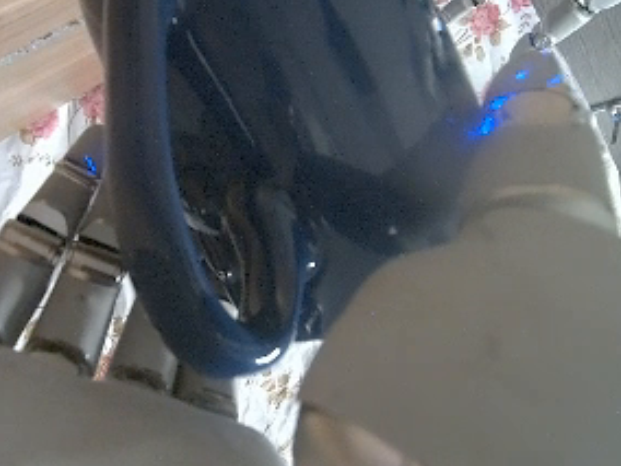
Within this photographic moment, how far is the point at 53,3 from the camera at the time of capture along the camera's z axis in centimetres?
28.0

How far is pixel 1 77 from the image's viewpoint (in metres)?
0.330

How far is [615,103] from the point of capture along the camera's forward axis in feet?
6.548

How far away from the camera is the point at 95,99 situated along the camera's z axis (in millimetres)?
591

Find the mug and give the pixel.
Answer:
(287, 33)
